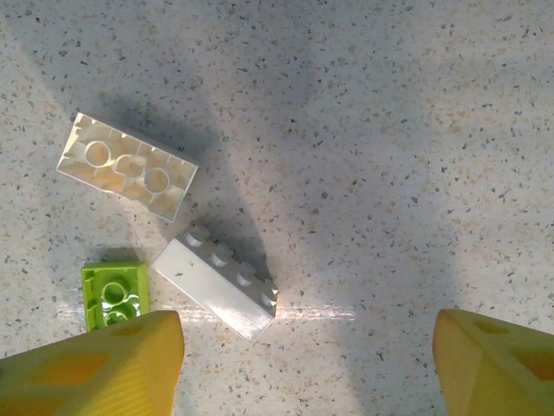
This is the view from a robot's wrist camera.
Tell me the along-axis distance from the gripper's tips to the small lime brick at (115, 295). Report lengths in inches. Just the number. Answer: 3.7
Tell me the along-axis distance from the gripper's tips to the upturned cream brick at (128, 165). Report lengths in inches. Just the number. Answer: 4.3
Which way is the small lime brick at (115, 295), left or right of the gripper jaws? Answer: left
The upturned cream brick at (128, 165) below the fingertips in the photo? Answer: no
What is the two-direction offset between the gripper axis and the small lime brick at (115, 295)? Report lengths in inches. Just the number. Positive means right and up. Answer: [-4.1, -3.0]
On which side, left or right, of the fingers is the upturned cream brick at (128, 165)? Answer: left
